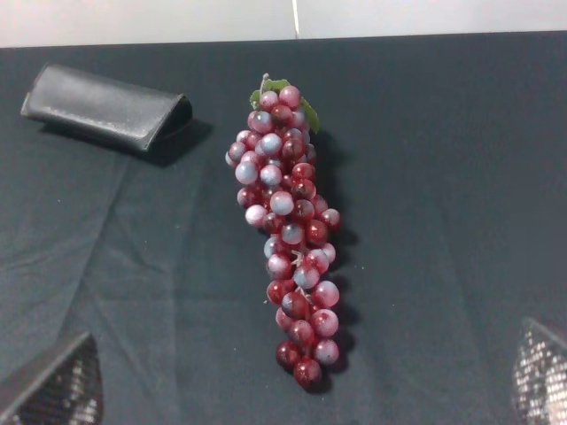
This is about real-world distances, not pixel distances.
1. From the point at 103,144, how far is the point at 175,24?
220 millimeters
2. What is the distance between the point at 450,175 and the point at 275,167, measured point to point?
170 millimeters
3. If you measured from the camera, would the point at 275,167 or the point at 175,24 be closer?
the point at 275,167
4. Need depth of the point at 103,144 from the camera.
574 millimeters
